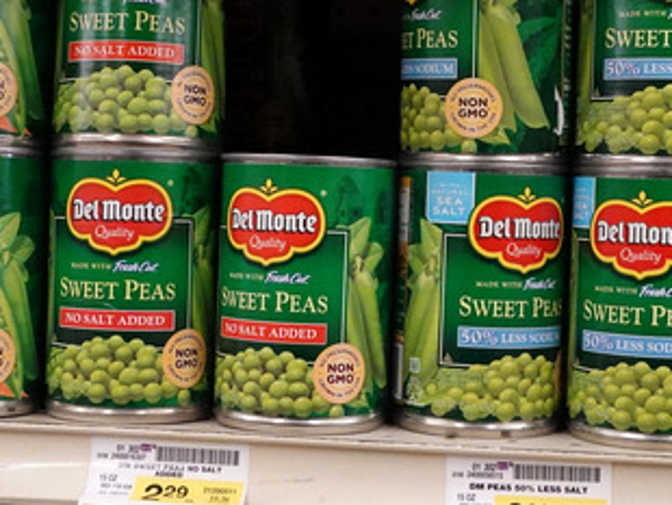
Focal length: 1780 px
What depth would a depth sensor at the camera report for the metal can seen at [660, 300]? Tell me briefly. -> 735 mm.
